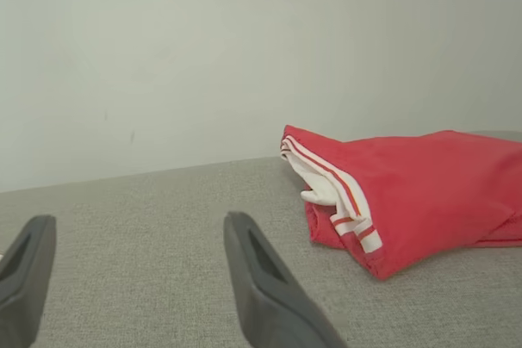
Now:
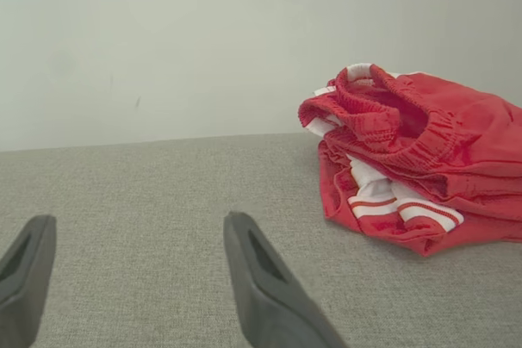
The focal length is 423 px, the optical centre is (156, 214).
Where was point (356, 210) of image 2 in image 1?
[338, 227]
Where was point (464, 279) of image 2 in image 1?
[442, 287]
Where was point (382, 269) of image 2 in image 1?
[364, 282]
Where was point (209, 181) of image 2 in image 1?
[201, 208]
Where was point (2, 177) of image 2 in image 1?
[6, 218]
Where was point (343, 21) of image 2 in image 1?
[320, 46]
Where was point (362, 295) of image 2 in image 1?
[346, 308]
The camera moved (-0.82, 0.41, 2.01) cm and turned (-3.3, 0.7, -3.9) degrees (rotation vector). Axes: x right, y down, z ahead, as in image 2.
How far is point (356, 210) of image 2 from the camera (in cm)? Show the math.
In image 1: (338, 227)
Lens distortion: small
Without the rotation = (338, 227) rotated by (3.3, -0.7, 3.9) degrees = (331, 215)
Parallax in x = 331 - 356 = -25 px
Pixels from centre = 331 - 156 = 175 px
Depth = (focal length * move right - pixels from centre * move ahead) / parallax = (423 * (-0.82) - 175 * 2.01) / (-25) = (-346.86 - 351.75) / (-25) = -698.61 / (-25) = 27.9 cm
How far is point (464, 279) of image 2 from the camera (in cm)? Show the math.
In image 1: (442, 287)
Lens distortion: small
Without the rotation = (442, 287) rotated by (3.3, -0.7, 3.9) degrees = (427, 280)
Parallax in x = 427 - 464 = -37 px
Pixels from centre = 427 - 156 = 271 px
Depth = (focal length * move right - pixels from centre * move ahead) / parallax = (423 * (-0.82) - 271 * 2.01) / (-37) = (-346.86 - 544.71) / (-37) = -891.57 / (-37) = 24.1 cm
